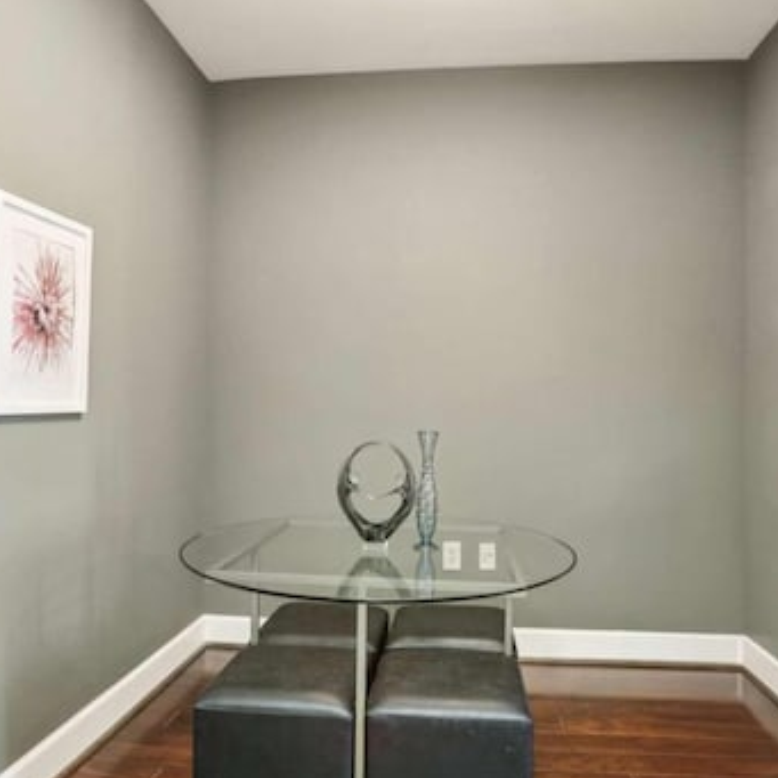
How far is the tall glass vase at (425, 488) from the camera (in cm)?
208.0
